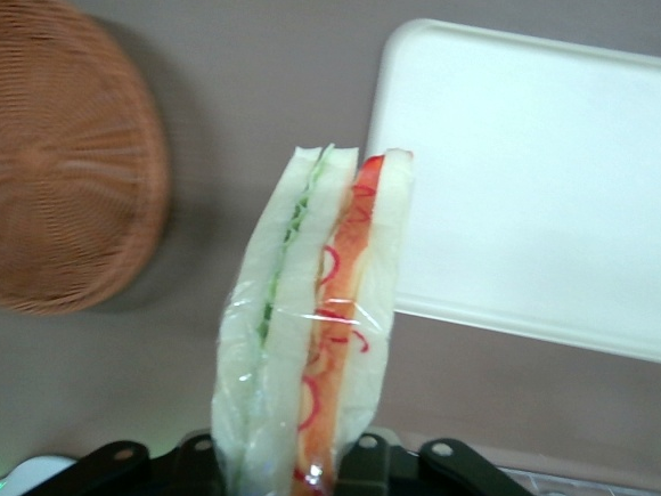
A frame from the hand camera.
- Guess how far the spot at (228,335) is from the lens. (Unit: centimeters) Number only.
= 13
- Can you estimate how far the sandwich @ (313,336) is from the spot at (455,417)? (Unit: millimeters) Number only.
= 416
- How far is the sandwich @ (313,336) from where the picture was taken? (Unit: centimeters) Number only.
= 12
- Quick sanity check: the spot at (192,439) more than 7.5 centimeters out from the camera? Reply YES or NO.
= YES
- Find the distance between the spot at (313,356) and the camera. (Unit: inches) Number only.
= 5
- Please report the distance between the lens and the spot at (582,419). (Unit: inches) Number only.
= 18
